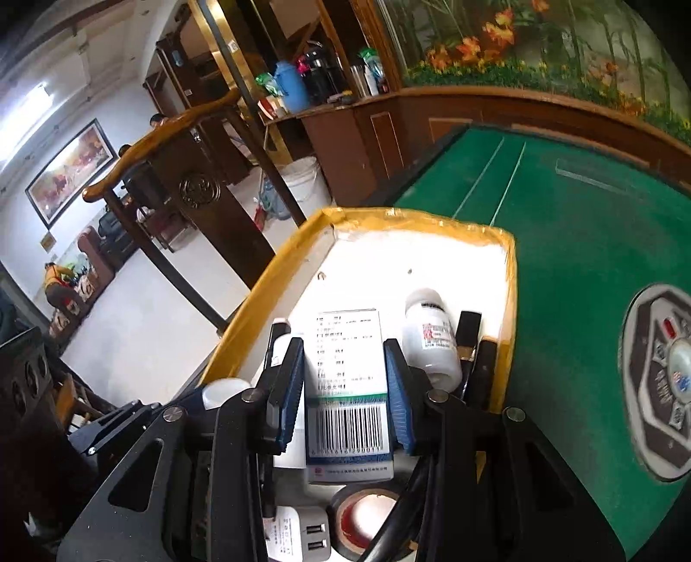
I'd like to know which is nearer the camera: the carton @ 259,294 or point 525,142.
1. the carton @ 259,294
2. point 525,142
1
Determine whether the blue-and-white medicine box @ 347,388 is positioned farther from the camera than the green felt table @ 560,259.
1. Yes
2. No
2
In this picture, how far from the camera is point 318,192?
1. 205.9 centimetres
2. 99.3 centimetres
1
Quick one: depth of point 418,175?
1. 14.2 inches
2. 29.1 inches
1
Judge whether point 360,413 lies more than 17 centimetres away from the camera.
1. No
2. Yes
1
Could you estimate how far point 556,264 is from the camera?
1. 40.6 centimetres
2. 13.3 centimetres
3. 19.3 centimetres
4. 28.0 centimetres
3
